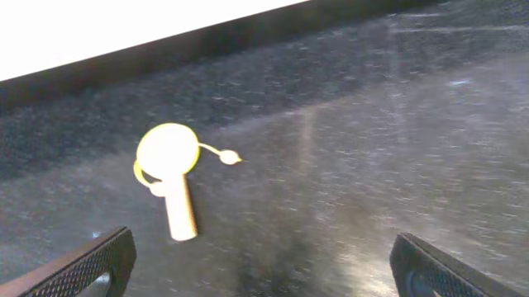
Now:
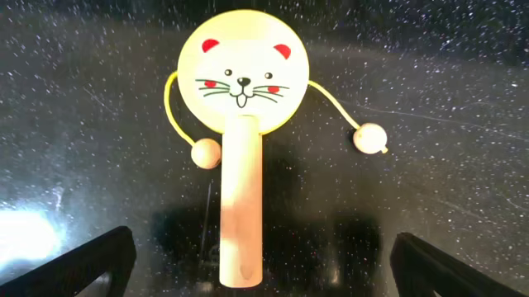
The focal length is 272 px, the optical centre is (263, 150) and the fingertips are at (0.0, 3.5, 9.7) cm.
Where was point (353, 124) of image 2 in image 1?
[219, 154]
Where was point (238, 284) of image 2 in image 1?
[182, 237]
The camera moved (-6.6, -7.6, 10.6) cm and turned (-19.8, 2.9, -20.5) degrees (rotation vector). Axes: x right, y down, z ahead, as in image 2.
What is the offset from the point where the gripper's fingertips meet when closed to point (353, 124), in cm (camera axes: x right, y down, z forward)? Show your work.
Same point in image 1: (219, 154)
Lens distortion: small
With the camera's turn undone = (219, 154) rotated by (19.8, -2.9, 20.5) degrees = (221, 38)
Parallax in x = 221 - 353 = -132 px
Pixels from centre = 221 - 263 = -42 px
Depth = (focal length * move right - pixels from centre * move ahead) / parallax = (272 * (-6.6) - (-42) * 10.6) / (-132) = (-1795.2 - (-445.2)) / (-132) = -1350 / (-132) = 10.2 cm
Right of the camera = (x - centre x) * depth / focal length = (353 - 263) * 10.2 / 272 = 3.4 cm
Down from the camera = (y - centre y) * depth / focal length = (124 - 150) * 10.2 / 272 = -1.0 cm
Offset = (right, down, depth) - fingertips = (3.4, -1.0, 10.2) - (0.0, 3.5, 9.7) = (3.4, -4.5, 0.5) cm
If I closed now, would that point be between the fingertips? no
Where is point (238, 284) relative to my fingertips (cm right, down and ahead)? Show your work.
Same point in image 1: (182, 237)
Lens distortion: small
With the camera's turn undone = (182, 237) rotated by (19.8, -2.9, 20.5) degrees = (161, 107)
Parallax in y = 107 - 284 = -177 px
Pixels from centre = 107 - 150 = -43 px
Depth = (focal length * move down - pixels from centre * move ahead) / parallax = (272 * (-7.6) - (-43) * 10.6) / (-177) = (-2067.2 - (-455.8)) / (-177) = -1611.4 / (-177) = 9.1 cm
Right of the camera = (x - centre x) * depth / focal length = (238 - 263) * 9.1 / 272 = -0.8 cm
Down from the camera = (y - centre y) * depth / focal length = (284 - 150) * 9.1 / 272 = 4.5 cm
Offset = (right, down, depth) - fingertips = (-0.8, 4.5, 9.1) - (0.0, 3.5, 9.7) = (-0.8, 1.0, -0.6) cm
If I closed now, would that point be between the fingertips? yes
